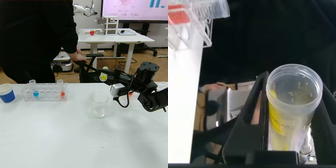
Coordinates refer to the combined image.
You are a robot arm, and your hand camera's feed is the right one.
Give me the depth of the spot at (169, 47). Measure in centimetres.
30
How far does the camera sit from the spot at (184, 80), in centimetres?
33
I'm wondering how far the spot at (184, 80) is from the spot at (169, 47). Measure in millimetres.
68
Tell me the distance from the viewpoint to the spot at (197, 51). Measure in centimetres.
41
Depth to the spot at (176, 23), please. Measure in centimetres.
27
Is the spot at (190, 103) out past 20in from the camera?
No
